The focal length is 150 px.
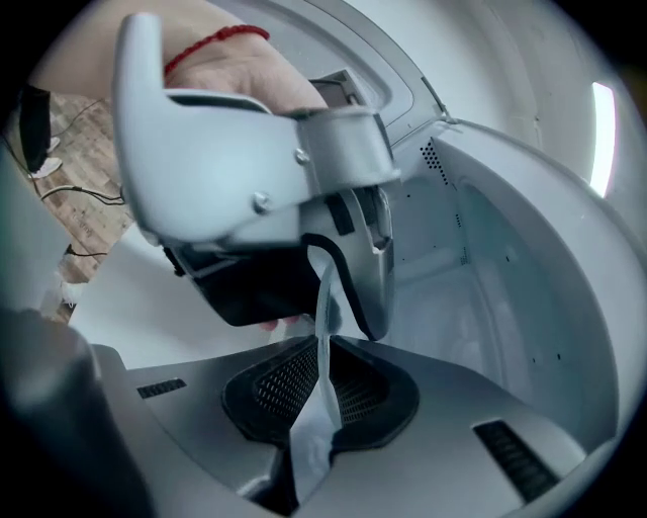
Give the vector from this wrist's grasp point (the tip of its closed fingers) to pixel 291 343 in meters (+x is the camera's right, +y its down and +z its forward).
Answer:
(-0.009, -0.010, -0.034)

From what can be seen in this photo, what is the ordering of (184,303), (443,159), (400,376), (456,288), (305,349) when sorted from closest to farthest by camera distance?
(400,376)
(305,349)
(443,159)
(456,288)
(184,303)

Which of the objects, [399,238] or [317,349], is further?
[399,238]

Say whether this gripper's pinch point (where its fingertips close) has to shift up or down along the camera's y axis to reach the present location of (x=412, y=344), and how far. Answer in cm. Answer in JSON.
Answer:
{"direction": "down", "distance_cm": 10.6}

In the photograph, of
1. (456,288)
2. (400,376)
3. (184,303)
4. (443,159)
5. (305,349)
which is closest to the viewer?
(400,376)

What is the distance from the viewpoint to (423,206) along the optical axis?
183mm

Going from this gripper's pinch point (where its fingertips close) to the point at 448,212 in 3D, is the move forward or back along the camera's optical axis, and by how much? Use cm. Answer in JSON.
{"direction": "forward", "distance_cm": 6.4}

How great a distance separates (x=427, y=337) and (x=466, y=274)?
0.139 metres

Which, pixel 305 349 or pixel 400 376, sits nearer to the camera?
pixel 400 376

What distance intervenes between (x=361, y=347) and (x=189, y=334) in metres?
0.491

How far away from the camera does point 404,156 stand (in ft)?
0.425

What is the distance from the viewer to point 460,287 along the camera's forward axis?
22.9 centimetres

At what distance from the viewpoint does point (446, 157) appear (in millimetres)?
103

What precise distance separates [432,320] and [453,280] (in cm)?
8.7

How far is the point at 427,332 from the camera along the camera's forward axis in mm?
239

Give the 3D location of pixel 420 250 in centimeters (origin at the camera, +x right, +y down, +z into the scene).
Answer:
(17.7, -1.7, 25.5)

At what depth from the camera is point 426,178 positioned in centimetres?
14.2

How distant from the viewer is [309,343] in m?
0.075

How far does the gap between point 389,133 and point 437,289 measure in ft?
0.934

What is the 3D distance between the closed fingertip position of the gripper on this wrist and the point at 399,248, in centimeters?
22.8

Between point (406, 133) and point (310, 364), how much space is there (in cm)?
20.6

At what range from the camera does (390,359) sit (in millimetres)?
53

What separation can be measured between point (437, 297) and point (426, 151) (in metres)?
0.258

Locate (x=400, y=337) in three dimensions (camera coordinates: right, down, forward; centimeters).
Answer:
(15.1, 15.2, 26.5)

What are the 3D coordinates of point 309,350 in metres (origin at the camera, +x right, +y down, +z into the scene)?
(-0.007, 0.047, 0.073)

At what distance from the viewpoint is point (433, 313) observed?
0.815 ft

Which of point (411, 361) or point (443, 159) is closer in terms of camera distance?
point (411, 361)
